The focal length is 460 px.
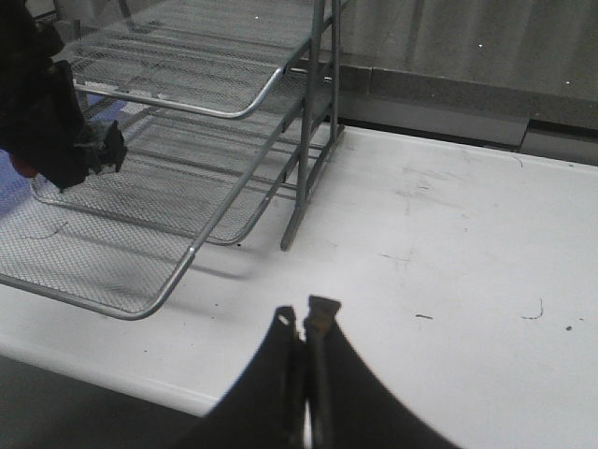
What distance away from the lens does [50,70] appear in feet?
1.009

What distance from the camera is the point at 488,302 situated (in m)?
0.440

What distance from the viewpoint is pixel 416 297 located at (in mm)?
441

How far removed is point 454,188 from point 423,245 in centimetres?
12.7

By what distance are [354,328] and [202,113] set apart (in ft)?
0.753

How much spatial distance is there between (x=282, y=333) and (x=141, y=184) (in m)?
0.502

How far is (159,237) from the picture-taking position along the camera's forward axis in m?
0.494

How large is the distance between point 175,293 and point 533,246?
1.252 ft

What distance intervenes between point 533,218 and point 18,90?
1.731 ft

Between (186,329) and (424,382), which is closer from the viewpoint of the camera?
(424,382)

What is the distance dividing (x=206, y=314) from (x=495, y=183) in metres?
0.407

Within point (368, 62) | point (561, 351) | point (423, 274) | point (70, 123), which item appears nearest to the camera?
point (70, 123)

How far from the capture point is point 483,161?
0.642 metres

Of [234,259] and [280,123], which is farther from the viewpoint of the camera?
[234,259]

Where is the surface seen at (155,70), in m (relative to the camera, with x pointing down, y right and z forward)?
(-0.140, -0.138, 0.454)

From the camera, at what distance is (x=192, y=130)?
653 millimetres

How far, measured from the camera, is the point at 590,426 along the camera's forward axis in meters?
0.347

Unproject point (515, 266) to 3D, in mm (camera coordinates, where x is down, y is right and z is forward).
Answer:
(54, 228, 482)

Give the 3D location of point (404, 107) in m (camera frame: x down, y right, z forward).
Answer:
(-0.155, 0.157, 0.671)

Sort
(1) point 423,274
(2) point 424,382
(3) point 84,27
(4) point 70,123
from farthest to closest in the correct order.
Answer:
(3) point 84,27
(1) point 423,274
(2) point 424,382
(4) point 70,123

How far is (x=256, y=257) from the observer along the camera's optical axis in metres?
0.476

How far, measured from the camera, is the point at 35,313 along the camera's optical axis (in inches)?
16.08

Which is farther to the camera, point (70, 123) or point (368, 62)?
point (368, 62)
